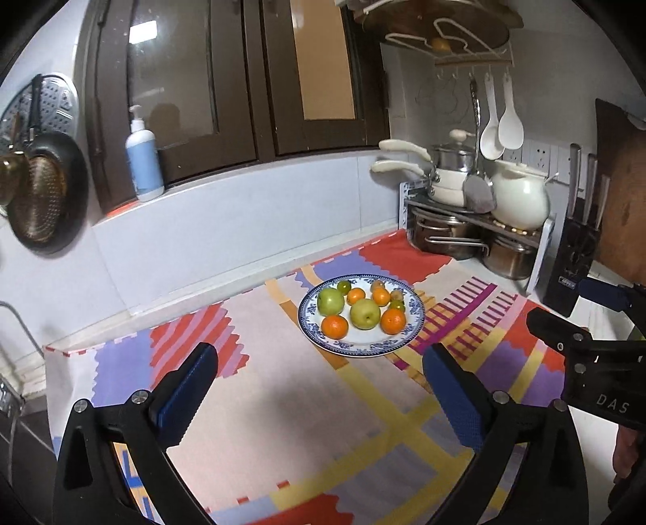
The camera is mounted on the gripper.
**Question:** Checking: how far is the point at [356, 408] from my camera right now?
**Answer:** 273 millimetres.

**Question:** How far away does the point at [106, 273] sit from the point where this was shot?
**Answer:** 350 millimetres.

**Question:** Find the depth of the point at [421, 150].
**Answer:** 494 millimetres.

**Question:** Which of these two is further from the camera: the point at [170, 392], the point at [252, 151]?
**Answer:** The point at [252, 151].

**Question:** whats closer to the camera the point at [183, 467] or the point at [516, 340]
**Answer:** The point at [183, 467].

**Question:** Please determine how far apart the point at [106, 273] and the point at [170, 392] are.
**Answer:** 463 millimetres.

